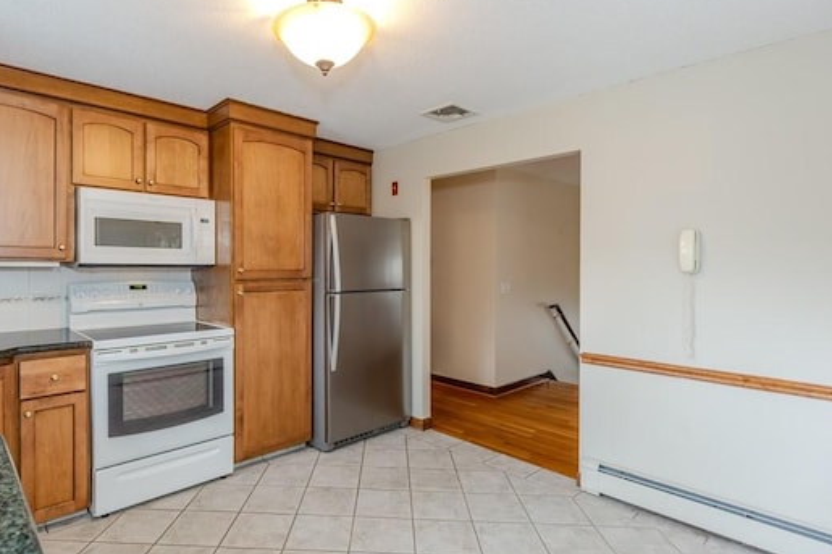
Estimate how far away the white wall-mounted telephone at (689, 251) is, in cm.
233.6
